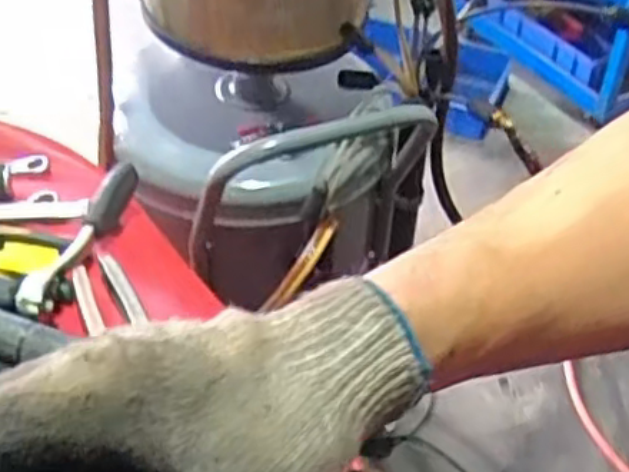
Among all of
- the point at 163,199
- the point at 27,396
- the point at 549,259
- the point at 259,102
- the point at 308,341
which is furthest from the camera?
the point at 259,102

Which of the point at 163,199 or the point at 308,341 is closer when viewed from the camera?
the point at 308,341

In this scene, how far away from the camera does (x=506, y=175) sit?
244.3cm

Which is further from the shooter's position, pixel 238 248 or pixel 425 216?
pixel 425 216

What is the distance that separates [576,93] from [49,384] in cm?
236.0

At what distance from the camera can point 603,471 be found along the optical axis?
1598mm

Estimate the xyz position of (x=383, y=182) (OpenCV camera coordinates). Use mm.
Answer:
(88, -67, 1091)

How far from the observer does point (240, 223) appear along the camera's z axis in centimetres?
101.4

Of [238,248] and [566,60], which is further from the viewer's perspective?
[566,60]

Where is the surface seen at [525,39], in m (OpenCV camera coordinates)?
(0.615, -0.572, 2.514)

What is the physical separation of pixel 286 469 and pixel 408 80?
0.832m

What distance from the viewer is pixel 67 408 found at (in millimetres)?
255

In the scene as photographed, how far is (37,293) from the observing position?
1.788 ft

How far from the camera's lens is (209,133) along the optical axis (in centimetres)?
108.9

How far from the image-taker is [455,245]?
12.79 inches

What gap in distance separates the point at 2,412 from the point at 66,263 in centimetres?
32.4

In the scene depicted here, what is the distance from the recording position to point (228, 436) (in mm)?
255

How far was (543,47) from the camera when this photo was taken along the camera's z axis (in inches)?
98.61

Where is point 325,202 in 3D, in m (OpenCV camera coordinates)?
(0.013, -0.039, 1.000)

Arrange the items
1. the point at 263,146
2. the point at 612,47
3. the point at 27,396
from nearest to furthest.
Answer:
the point at 27,396
the point at 263,146
the point at 612,47

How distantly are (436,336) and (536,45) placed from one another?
235.8cm

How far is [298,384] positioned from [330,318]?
3.2cm

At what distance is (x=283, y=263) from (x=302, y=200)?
0.106 metres
